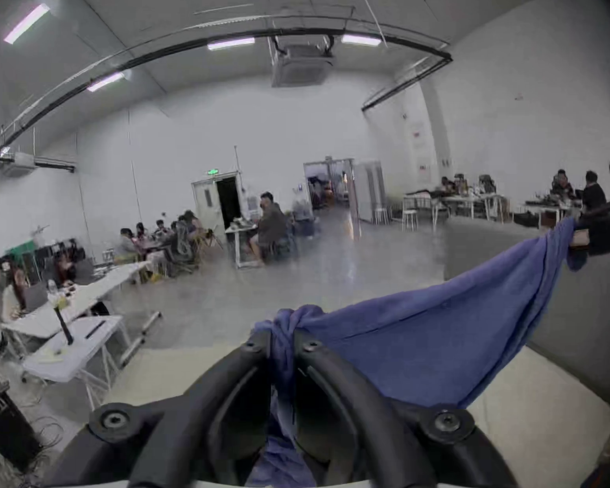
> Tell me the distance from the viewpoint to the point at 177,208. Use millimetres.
6121 millimetres
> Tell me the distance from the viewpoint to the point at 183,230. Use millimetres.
3947 millimetres
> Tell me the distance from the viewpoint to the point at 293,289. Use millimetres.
3142 millimetres
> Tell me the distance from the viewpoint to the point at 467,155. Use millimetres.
5722 millimetres
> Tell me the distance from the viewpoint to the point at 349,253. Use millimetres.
4406 millimetres
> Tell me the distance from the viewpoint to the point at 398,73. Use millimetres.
6376 millimetres
